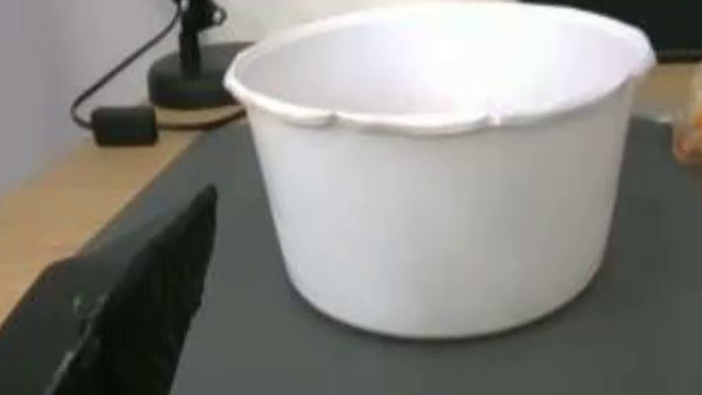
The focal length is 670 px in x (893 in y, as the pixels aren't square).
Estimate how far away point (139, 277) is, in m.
0.10
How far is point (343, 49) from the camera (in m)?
0.46
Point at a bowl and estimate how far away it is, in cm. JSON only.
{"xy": [450, 157], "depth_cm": 28.6}
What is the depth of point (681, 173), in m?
0.47
